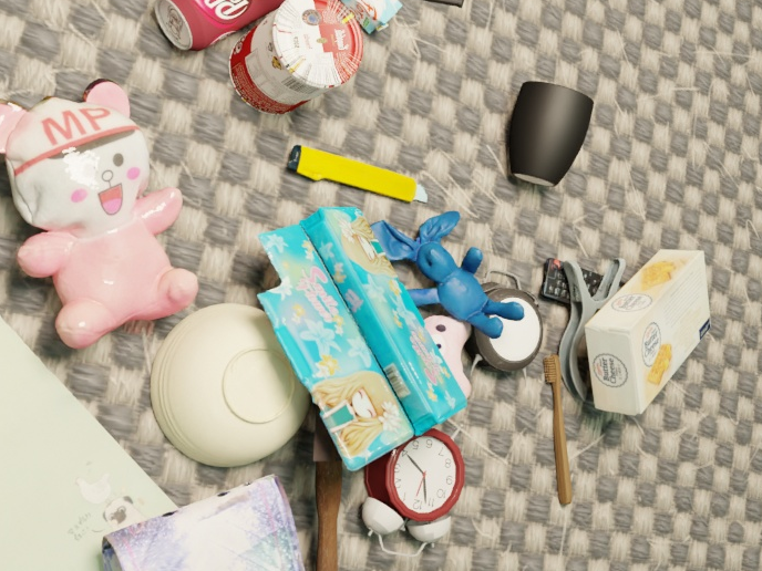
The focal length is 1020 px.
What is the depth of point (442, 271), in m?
0.999
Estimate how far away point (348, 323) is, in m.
0.896
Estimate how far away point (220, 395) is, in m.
0.875
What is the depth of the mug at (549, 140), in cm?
113.3
